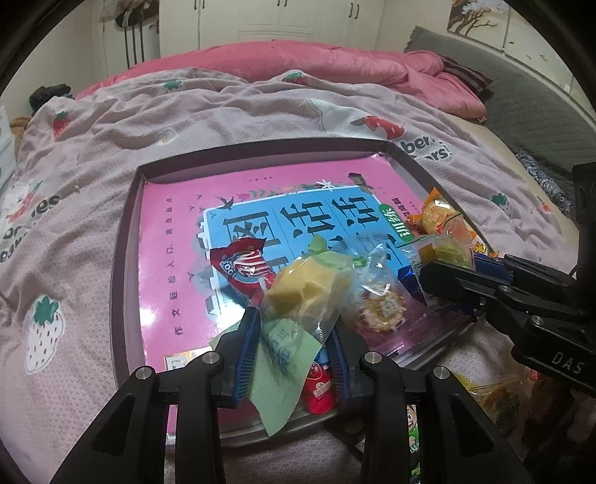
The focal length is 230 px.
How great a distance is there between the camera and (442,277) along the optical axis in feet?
0.333

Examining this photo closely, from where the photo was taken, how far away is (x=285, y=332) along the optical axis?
0.315ft

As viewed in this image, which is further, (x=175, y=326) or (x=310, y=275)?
(x=175, y=326)

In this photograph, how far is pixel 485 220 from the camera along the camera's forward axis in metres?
0.239

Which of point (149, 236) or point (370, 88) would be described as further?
point (370, 88)

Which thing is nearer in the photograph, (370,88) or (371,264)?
(371,264)

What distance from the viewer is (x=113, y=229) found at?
0.156m

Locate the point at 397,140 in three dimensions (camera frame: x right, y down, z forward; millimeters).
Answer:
(160, -177, 296)

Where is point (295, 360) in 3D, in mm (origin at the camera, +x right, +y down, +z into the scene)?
(1, 43, 88)

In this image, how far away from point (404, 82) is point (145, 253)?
39.94 inches

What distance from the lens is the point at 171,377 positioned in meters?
0.069

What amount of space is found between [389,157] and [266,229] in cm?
19.9

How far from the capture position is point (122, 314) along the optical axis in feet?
0.344

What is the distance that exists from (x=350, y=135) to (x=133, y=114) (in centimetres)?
37.2

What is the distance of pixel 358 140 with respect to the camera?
0.248 meters

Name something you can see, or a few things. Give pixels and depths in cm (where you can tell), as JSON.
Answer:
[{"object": "shallow dark-rimmed tray", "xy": [124, 238], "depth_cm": 13.2}, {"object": "purple strawberry-print quilt", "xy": [93, 123]}, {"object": "red candy packet", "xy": [242, 264], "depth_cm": 13.1}]

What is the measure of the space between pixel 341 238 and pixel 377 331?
0.286 feet

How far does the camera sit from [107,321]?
0.117 metres
